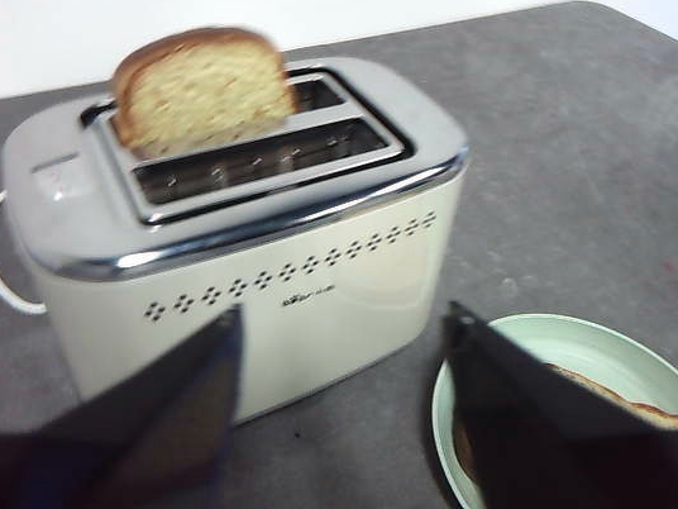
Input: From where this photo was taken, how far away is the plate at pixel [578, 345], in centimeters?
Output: 44.3cm
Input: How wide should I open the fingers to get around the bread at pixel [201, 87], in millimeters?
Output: 63mm
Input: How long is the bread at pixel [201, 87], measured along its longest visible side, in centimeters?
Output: 9.6cm
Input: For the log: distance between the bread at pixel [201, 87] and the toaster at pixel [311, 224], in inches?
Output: 4.2in
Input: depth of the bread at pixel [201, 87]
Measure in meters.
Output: 0.324m
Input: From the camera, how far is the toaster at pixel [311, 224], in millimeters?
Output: 283mm
